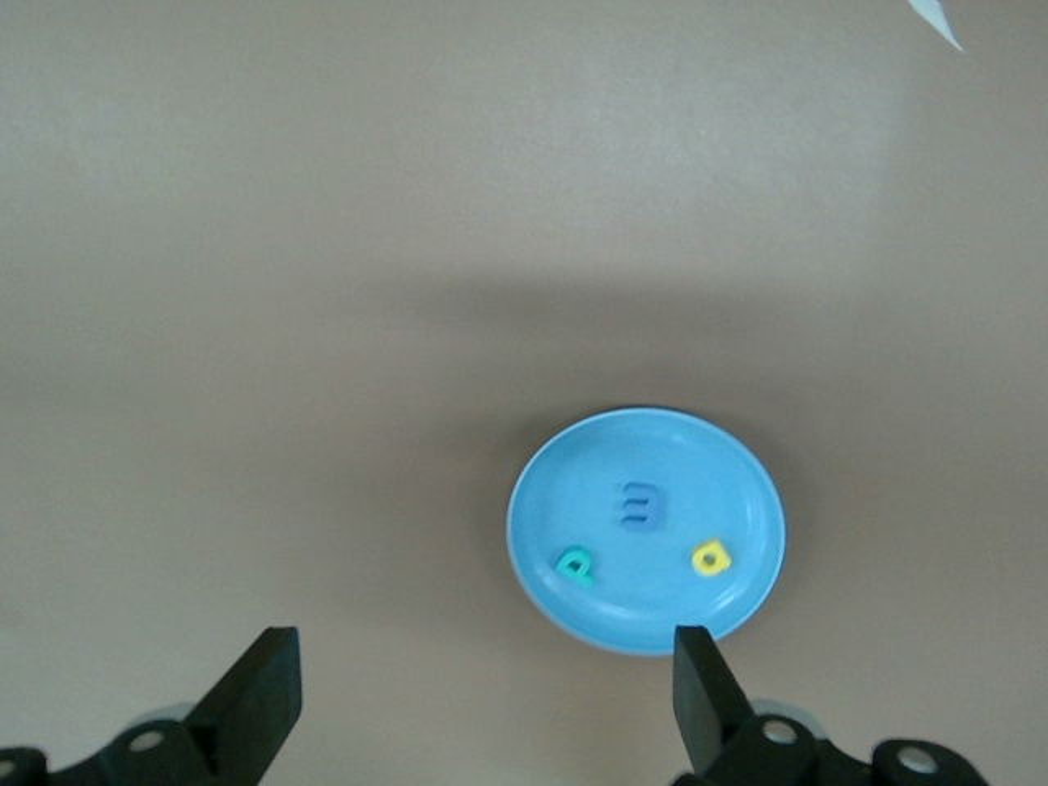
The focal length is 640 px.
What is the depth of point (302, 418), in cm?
49.7
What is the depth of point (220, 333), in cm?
48.6
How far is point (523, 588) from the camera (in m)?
0.51
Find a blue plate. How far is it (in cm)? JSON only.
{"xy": [645, 528], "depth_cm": 46.8}
